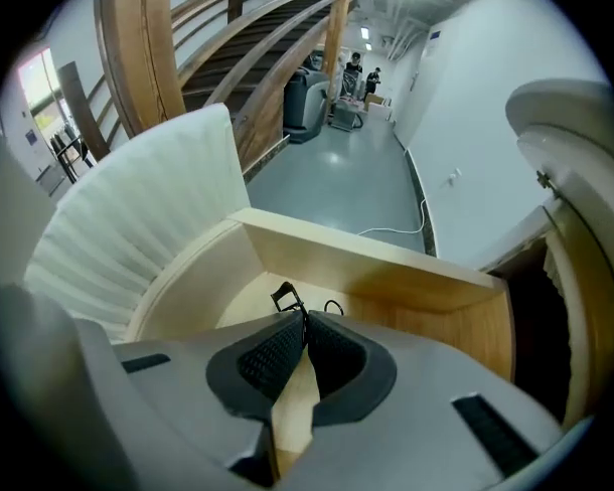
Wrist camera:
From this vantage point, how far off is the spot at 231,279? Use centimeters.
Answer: 15 cm
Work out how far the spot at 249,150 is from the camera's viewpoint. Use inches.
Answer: 35 in
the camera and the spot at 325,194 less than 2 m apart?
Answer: yes
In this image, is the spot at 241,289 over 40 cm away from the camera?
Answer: no
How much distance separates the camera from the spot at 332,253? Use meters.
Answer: 0.12 m
